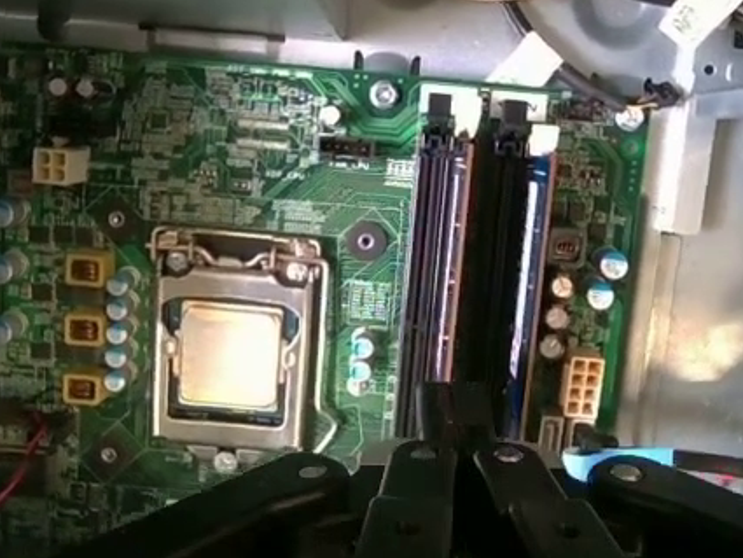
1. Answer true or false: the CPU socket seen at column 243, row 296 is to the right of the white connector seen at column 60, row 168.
true
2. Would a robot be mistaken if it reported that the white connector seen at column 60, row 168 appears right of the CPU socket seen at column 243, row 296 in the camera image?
yes
